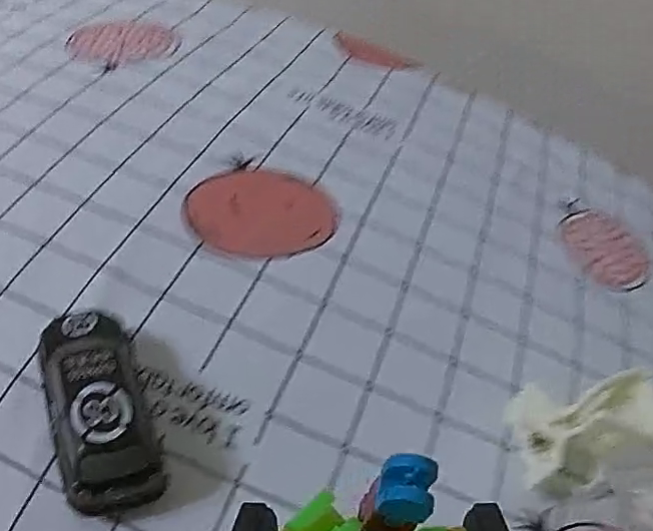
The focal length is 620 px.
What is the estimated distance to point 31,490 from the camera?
17.0 cm

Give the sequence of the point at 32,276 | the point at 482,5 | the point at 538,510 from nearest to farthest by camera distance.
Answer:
1. the point at 538,510
2. the point at 32,276
3. the point at 482,5

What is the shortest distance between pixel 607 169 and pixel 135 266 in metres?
0.328

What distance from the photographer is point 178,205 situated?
273 millimetres

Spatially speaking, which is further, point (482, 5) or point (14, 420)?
point (482, 5)

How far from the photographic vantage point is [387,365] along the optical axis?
0.238 meters

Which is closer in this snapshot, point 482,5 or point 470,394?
point 470,394

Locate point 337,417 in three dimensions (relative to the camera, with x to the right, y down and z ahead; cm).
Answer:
(0.4, 5.4, 21.7)

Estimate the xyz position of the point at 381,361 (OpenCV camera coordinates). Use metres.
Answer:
(0.021, 0.038, 0.239)

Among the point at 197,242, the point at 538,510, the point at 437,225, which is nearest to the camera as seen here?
the point at 538,510

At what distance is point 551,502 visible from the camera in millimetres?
211

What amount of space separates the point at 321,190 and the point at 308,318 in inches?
3.25

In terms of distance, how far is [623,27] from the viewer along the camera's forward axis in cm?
41.5

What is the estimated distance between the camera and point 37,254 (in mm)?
235

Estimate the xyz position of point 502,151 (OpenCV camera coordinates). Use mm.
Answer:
(110, -75, 378)

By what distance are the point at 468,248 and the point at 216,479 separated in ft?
0.565

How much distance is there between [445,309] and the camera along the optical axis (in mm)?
268

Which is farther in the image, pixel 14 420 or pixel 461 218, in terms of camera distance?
pixel 461 218

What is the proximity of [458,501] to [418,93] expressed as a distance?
0.926 feet

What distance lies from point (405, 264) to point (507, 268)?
5.7 centimetres

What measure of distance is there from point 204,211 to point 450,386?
0.432 ft

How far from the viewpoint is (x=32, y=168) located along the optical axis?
26.9 centimetres

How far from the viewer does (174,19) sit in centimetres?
40.3
